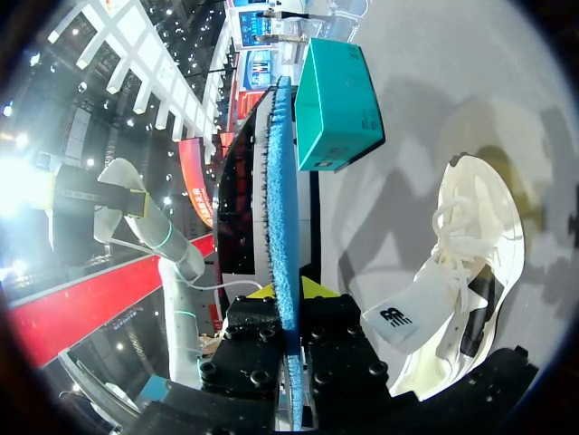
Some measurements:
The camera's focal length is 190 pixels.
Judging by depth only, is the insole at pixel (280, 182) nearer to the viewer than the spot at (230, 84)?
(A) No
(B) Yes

(B) Yes

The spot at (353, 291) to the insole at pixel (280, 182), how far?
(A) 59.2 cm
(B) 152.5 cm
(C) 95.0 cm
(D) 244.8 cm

(A) 59.2 cm

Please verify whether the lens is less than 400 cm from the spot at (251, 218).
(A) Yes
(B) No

(A) Yes

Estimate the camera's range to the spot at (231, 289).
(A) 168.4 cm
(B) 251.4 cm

(B) 251.4 cm

